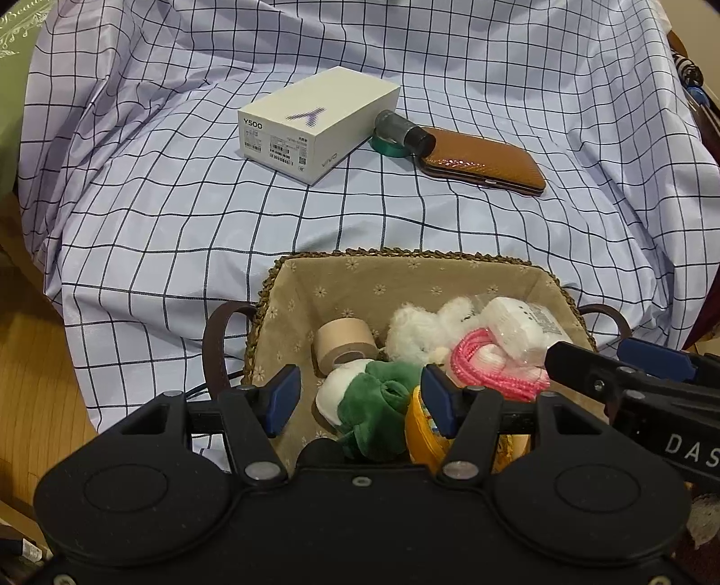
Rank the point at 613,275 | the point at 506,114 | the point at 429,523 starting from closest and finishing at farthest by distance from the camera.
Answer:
the point at 429,523 → the point at 613,275 → the point at 506,114

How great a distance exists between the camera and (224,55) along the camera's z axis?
39.5 centimetres

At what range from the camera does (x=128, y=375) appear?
0.250 meters

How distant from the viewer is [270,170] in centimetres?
30.5

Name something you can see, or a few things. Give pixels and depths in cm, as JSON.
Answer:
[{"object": "brown leather case", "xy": [486, 158], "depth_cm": 33.1}, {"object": "dark cylinder", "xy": [403, 131], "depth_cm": 30.5}, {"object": "beige tape roll", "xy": [342, 344], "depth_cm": 24.6}, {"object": "yellow cloth", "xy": [423, 432], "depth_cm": 16.6}, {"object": "green tape roll", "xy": [383, 146], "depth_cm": 33.6}, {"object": "wrapped white packet", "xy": [518, 331], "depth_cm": 19.9}]

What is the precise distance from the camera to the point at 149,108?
0.327m

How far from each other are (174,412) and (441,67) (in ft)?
1.901

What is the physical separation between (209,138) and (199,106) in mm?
75

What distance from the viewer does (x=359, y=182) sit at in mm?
309

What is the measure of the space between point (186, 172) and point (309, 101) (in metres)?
0.143

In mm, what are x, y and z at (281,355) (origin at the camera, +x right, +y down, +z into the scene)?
(-53, 40, 212)

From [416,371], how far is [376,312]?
6.4cm

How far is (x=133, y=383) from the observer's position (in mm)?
251

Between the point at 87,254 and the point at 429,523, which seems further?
the point at 87,254

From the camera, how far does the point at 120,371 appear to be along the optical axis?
0.811ft

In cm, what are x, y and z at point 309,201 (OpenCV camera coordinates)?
(-4.8, -8.1, 28.6)

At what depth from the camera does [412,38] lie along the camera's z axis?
411mm

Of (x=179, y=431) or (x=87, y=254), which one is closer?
(x=179, y=431)
